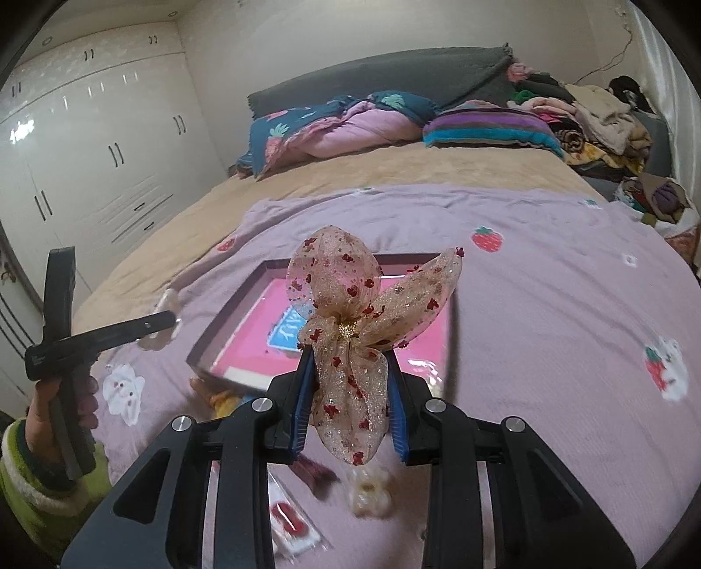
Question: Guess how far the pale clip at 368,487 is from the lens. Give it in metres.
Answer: 0.166 m.

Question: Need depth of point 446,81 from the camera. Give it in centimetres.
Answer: 136.6 cm.

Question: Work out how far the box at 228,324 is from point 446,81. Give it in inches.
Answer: I'd say 78.2 in.

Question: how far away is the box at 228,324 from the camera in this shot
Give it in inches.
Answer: Somewhere near 14.8 in.

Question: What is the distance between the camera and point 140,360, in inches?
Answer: Approximately 14.6 in.

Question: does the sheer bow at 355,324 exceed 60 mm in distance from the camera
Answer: Yes

